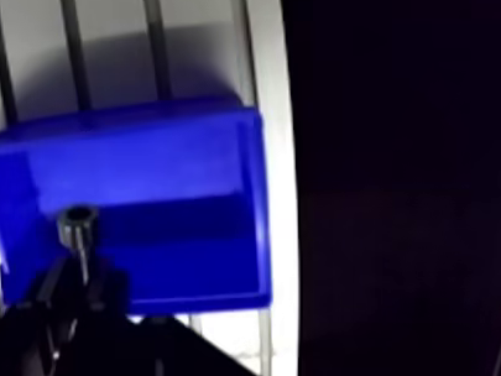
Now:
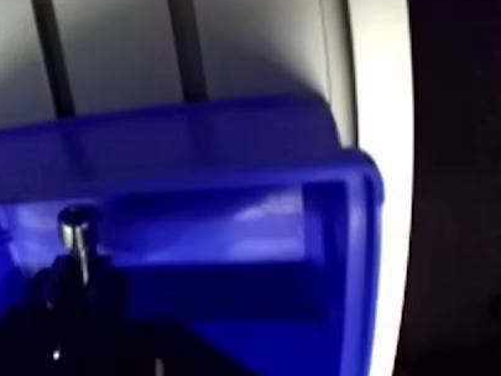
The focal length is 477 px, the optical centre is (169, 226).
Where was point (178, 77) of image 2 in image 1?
[155, 85]
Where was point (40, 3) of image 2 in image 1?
[70, 39]
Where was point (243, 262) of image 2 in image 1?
[195, 197]
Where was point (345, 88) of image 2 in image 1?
[251, 90]
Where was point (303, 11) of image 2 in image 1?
[227, 47]
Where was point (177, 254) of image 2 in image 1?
[153, 194]
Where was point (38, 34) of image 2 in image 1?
[70, 58]
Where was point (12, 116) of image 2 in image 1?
[48, 110]
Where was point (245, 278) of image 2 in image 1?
[196, 208]
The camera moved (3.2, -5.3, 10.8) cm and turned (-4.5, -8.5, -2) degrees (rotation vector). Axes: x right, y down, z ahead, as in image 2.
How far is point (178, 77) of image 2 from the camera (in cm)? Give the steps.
Same point in image 1: (155, 85)
Lens distortion: too large to triangulate
Depth: about 15.7 cm
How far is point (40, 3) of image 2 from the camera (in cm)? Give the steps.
Same point in image 1: (70, 39)
Lens distortion: too large to triangulate
Depth: about 15.8 cm
